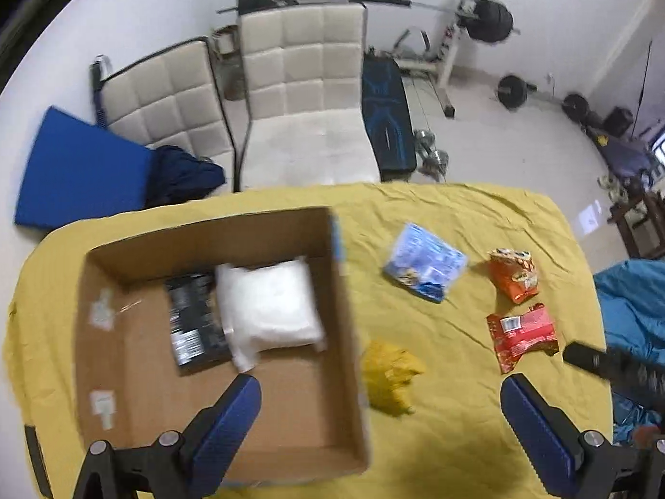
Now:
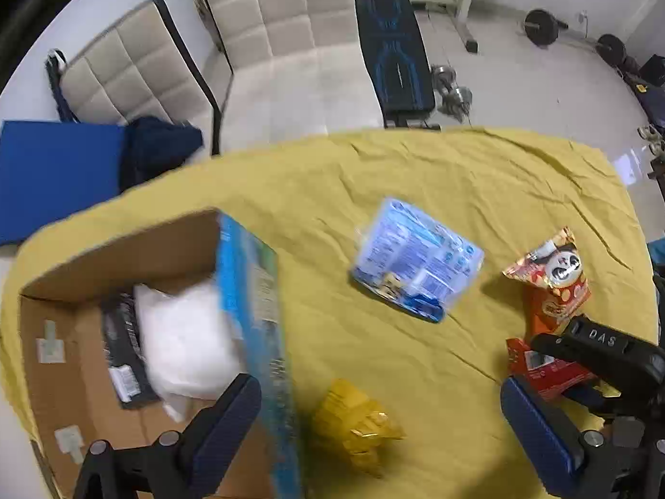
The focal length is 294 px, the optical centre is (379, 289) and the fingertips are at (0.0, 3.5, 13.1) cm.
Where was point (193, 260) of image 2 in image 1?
[285, 245]
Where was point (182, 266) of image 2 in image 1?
[271, 251]
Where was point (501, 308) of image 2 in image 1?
[480, 296]
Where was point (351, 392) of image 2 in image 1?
[385, 347]
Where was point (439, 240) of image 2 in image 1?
[440, 248]
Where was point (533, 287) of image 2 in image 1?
[498, 276]
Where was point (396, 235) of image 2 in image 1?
[415, 243]
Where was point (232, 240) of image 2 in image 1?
[339, 228]
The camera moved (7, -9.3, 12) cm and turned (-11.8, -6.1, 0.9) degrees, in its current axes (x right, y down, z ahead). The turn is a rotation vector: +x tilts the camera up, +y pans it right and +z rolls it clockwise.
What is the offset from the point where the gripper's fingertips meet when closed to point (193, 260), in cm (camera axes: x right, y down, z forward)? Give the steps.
In image 1: (285, 245)
Lens distortion: too large to triangulate
Depth ≈ 21.4 cm
Right of the camera ≈ -15.9 cm
Down from the camera ≈ -2.5 cm
From the fingertips = (right, down, depth) - fingertips = (-15.9, -2.5, 21.4) - (0.0, 3.5, 13.1) = (-15.9, -6.0, 8.3) cm
If I closed now, would that point be between the fingertips? no
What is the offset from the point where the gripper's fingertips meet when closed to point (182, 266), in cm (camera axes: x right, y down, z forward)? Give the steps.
In image 1: (271, 251)
Lens distortion: too large to triangulate
Depth ≈ 22.3 cm
Right of the camera ≈ -17.9 cm
Down from the camera ≈ -2.1 cm
From the fingertips = (right, down, depth) - fingertips = (-17.9, -2.1, 22.3) - (0.0, 3.5, 13.1) = (-17.9, -5.6, 9.2) cm
If I closed now, would that point be between the fingertips? no
